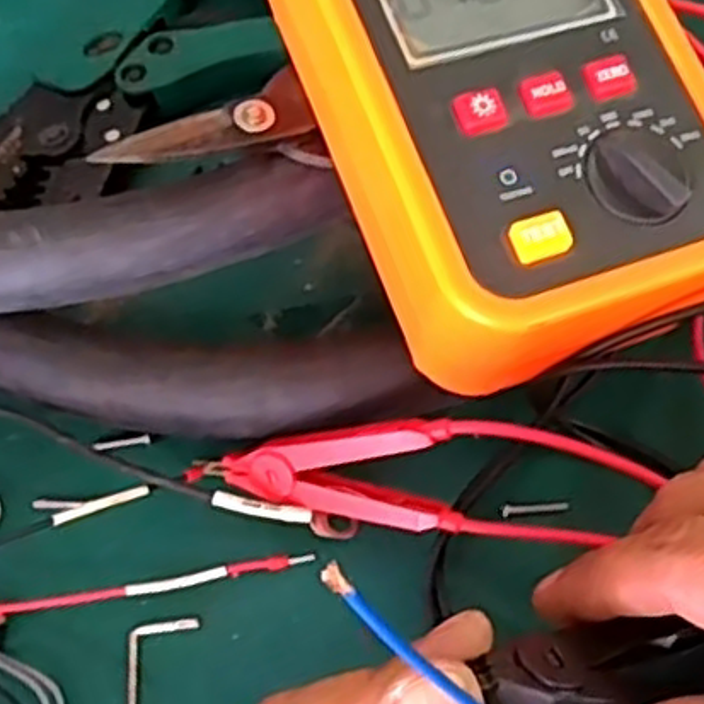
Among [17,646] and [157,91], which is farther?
[157,91]

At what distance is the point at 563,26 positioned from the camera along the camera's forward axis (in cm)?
27.3

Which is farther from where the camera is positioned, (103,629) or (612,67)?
(103,629)

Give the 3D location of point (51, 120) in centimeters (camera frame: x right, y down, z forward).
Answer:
(-11.7, -9.2, 39.7)

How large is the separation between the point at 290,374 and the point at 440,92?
106 millimetres

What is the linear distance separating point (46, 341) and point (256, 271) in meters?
0.082

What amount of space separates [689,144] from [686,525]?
11.5cm

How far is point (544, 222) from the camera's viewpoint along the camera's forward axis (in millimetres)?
244

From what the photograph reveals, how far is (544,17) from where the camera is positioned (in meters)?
0.273

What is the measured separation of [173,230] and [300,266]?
0.066 meters

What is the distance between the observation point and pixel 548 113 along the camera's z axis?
0.259 meters

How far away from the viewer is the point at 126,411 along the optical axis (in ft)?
1.064

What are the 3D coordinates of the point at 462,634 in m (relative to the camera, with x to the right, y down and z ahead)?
(0.023, 0.058, 0.199)

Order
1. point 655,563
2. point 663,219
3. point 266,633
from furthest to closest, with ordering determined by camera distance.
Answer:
point 266,633
point 663,219
point 655,563

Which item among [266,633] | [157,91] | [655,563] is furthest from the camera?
[157,91]

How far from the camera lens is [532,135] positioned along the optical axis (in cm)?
25.7

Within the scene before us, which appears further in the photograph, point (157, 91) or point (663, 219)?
point (157, 91)

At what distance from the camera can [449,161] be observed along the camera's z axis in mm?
252

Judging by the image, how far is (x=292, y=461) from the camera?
313 mm

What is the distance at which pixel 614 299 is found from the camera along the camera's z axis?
24.6cm

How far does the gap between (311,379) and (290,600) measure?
0.070 m

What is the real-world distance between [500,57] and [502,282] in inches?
2.74

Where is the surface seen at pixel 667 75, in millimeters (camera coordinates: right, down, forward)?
(90, -79, 267)
